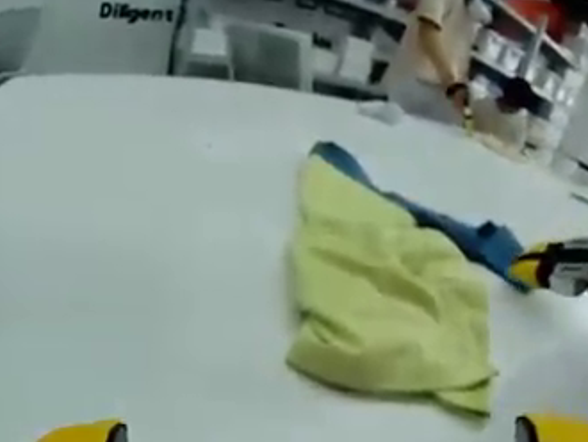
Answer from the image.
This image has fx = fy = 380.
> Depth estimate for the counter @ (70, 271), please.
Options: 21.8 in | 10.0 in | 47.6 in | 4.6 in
10.0 in
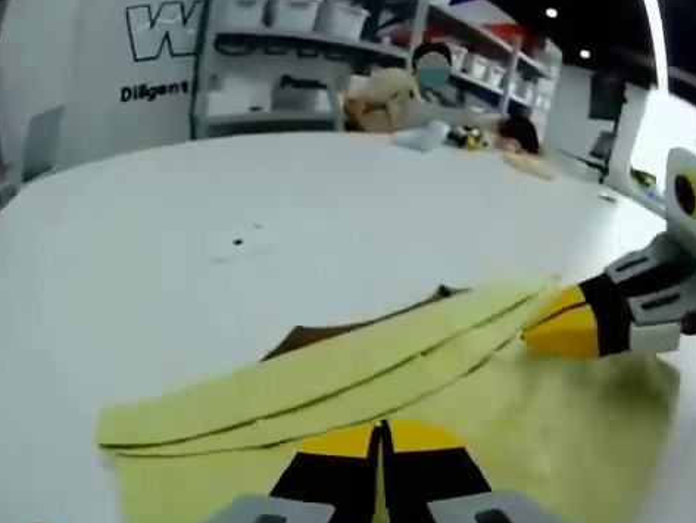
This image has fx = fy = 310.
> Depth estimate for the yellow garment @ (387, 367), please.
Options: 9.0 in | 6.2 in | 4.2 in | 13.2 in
6.2 in
